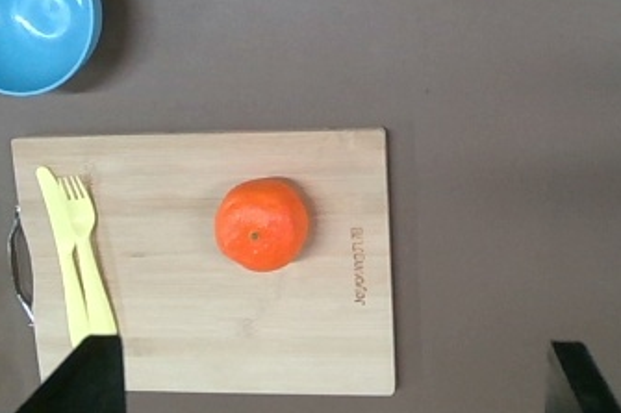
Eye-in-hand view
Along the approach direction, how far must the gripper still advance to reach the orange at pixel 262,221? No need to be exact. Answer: about 39 centimetres
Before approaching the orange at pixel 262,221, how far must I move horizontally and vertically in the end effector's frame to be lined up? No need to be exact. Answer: 8 centimetres to the left, then 6 centimetres down
